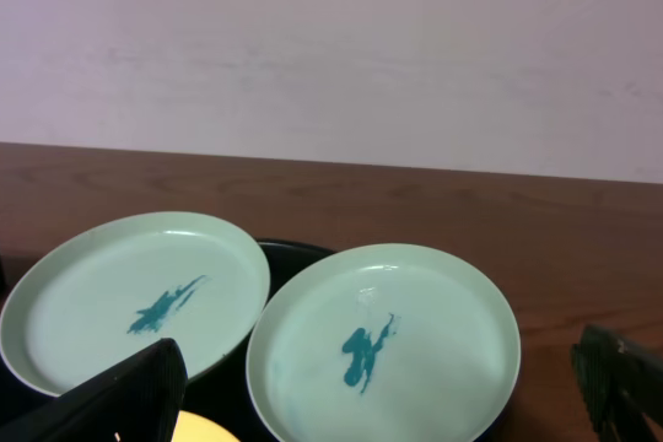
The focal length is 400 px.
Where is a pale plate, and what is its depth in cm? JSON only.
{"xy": [394, 302], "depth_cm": 31.2}
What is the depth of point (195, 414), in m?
0.230
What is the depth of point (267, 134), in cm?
60.5
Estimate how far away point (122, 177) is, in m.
0.550
